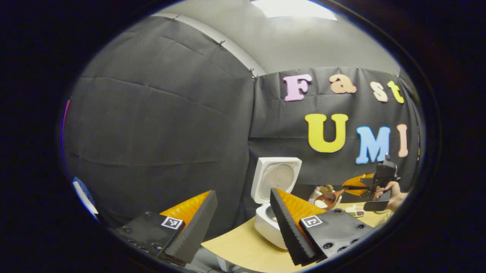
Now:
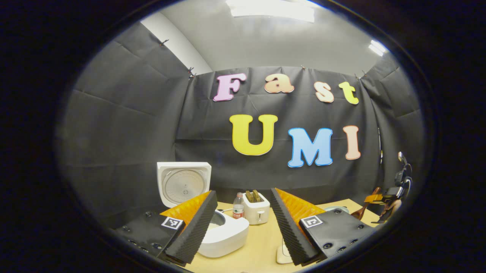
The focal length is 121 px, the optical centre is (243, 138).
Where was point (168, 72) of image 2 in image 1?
[234, 73]
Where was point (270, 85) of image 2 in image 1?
[335, 86]
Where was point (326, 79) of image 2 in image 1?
[377, 79]
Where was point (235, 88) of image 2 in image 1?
[304, 89]
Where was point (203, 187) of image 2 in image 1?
[290, 181]
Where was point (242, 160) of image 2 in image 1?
[316, 157]
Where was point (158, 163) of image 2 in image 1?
[261, 159]
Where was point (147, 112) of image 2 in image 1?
[223, 110]
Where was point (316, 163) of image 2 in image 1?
[377, 160]
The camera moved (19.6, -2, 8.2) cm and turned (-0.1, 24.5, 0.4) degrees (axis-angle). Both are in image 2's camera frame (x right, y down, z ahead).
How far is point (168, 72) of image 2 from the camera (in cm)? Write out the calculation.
In image 1: (234, 73)
Lens distortion: too large to triangulate
Depth ≈ 81.9 cm
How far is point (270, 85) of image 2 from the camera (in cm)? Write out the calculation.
In image 1: (335, 86)
Lens distortion: too large to triangulate
Depth ≈ 93.5 cm
